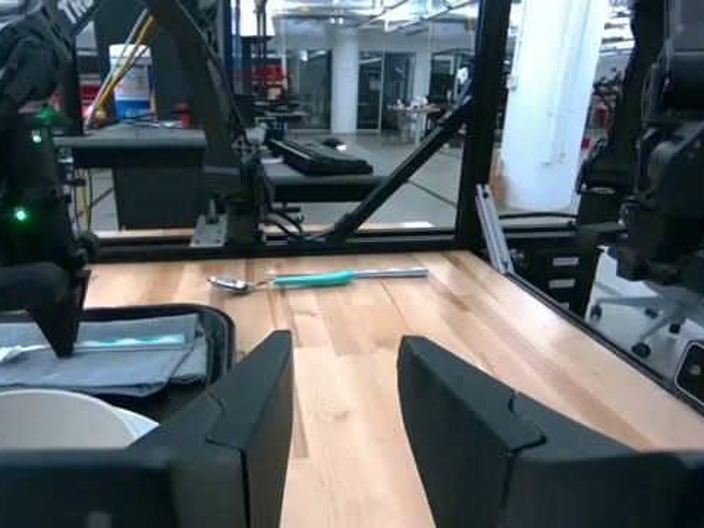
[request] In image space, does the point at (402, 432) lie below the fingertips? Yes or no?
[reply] yes
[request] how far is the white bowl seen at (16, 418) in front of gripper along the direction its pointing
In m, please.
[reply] 0.134
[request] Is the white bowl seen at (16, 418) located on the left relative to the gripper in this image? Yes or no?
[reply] yes
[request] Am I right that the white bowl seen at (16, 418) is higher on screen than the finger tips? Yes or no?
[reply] no
